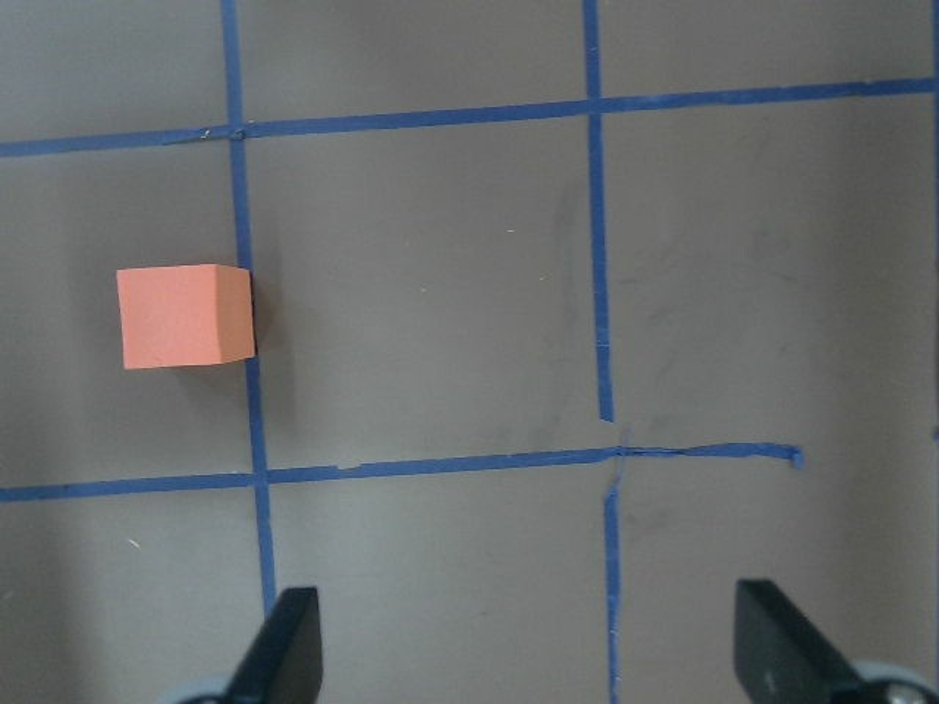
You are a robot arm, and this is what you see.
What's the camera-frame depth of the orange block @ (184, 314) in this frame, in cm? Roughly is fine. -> The camera is 41cm from the orange block @ (184, 314).
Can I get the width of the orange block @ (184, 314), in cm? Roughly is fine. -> Close to 8cm.
